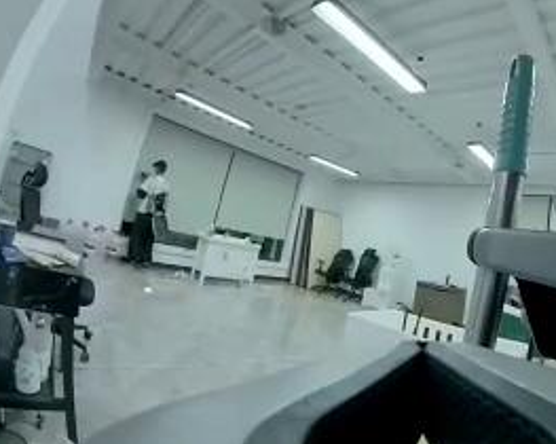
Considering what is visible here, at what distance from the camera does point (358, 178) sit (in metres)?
5.680

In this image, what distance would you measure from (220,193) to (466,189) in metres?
4.055

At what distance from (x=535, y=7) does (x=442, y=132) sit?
2.482m

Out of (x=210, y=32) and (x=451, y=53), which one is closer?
(x=451, y=53)

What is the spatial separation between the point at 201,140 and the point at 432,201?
3.938m

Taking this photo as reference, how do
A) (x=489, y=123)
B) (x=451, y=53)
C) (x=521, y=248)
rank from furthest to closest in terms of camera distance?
(x=489, y=123), (x=451, y=53), (x=521, y=248)

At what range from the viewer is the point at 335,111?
4.116 m

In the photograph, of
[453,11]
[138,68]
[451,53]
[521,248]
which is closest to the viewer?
[521,248]

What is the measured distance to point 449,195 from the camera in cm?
448.8

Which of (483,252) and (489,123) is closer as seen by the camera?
(483,252)

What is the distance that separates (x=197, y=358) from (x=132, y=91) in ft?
13.995

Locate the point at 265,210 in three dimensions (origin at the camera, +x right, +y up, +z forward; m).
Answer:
(-0.224, 0.199, 5.772)

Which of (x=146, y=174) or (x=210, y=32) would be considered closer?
(x=210, y=32)

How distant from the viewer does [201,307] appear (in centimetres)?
412.3

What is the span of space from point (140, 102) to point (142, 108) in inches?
4.16

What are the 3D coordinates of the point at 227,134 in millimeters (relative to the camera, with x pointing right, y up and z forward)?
(-893, 1440, 5540)

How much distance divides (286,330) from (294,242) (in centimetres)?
235.3

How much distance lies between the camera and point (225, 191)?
555.4cm

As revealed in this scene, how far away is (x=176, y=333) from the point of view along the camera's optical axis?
317.2 centimetres

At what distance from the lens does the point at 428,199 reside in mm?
4714

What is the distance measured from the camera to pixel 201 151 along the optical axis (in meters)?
5.551

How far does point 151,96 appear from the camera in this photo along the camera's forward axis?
523.4cm

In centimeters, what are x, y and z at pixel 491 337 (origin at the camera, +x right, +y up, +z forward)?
(11.9, -7.4, 15.5)
